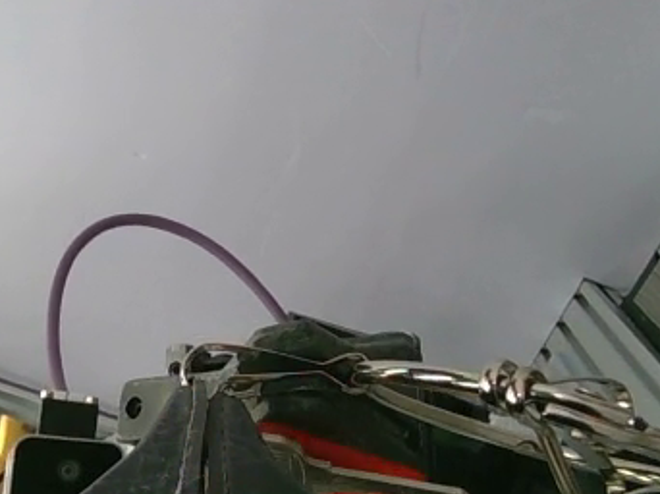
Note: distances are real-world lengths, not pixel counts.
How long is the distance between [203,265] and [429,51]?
26.1 centimetres

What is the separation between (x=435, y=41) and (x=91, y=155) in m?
0.296

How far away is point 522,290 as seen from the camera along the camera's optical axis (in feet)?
2.319

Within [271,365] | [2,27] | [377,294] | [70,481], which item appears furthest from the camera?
[377,294]

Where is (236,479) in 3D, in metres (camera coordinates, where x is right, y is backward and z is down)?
(-0.012, -0.095, 0.030)

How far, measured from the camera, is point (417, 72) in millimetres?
631

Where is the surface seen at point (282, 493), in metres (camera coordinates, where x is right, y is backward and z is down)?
(-0.006, -0.090, 0.030)

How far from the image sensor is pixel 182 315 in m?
0.701

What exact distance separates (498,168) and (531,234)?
6.8 cm

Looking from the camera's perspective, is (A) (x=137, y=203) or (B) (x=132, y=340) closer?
(A) (x=137, y=203)

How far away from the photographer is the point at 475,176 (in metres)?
0.666

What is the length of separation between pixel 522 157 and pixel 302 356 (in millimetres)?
569

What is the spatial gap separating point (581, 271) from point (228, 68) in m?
0.353

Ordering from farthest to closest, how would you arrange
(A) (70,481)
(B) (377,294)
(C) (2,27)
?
(B) (377,294), (C) (2,27), (A) (70,481)

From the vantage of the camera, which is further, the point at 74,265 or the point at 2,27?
the point at 74,265

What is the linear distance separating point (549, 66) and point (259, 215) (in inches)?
10.17

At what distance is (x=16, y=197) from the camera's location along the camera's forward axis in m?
0.651

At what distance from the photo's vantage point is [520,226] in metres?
0.684

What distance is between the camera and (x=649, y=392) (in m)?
0.558

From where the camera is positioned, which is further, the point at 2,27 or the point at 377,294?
the point at 377,294

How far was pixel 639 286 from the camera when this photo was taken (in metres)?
0.640

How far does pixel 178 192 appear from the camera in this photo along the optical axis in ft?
2.158

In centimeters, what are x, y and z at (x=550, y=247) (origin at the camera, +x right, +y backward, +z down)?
(18.9, -69.1, 0.3)
